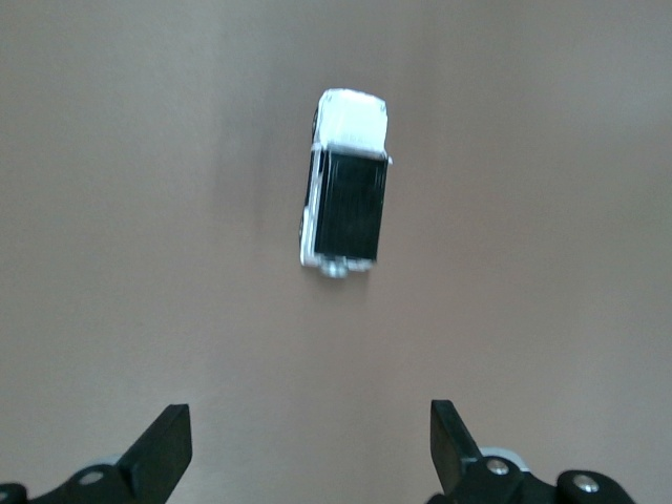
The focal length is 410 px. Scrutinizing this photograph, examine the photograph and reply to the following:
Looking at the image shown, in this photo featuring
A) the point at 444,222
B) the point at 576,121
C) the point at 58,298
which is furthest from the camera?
the point at 576,121

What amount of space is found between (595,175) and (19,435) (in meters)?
0.498

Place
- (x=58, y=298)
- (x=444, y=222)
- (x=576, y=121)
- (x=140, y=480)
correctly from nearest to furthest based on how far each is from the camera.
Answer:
(x=140, y=480) → (x=58, y=298) → (x=444, y=222) → (x=576, y=121)

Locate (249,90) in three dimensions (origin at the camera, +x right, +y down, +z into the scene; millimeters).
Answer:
(-66, -121, 296)

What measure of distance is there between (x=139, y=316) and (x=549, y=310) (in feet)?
1.109

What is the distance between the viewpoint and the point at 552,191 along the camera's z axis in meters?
0.357

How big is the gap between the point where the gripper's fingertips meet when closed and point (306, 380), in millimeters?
155

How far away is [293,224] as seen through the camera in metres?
0.307

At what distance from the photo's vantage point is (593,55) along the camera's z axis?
35.9 cm

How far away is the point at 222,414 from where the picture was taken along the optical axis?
0.302m

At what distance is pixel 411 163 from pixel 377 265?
8.6 cm

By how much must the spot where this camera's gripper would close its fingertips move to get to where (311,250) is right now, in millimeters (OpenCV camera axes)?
(-8, -66, 106)

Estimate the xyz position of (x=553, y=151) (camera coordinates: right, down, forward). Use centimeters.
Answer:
(18.8, -9.2, 35.5)

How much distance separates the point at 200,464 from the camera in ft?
0.986

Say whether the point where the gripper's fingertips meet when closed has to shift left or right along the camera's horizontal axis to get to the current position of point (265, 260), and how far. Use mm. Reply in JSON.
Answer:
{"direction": "left", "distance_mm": 45}

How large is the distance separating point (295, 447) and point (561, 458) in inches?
9.75

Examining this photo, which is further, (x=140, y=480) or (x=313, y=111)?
(x=313, y=111)

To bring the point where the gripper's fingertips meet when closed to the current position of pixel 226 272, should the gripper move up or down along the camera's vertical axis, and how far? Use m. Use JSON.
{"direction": "up", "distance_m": 0.051}

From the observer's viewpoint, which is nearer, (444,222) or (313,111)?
(313,111)

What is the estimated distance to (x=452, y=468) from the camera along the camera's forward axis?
11.9 centimetres

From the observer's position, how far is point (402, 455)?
336 mm

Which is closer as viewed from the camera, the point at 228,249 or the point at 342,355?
the point at 228,249

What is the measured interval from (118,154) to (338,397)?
241 mm

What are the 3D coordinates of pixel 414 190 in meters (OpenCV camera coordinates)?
(0.060, -0.053, 0.328)

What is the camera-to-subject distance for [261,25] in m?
0.295

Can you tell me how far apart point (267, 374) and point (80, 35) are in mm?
268

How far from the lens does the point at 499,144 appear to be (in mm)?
342
